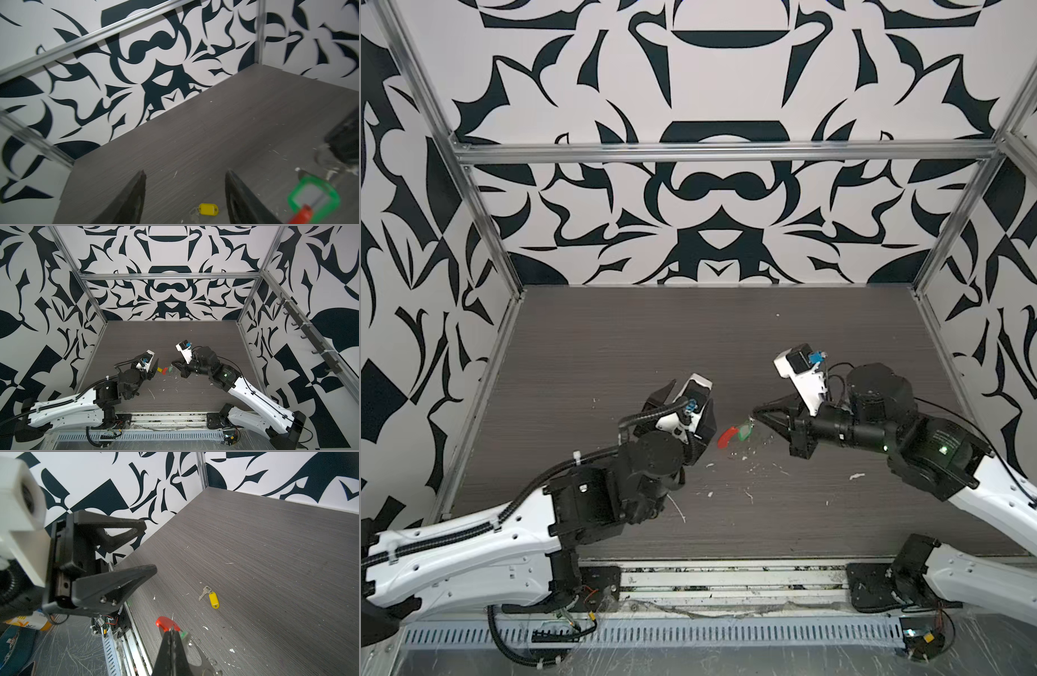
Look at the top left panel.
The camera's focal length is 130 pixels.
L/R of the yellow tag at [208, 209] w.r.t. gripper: right
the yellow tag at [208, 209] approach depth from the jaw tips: 4.4 in
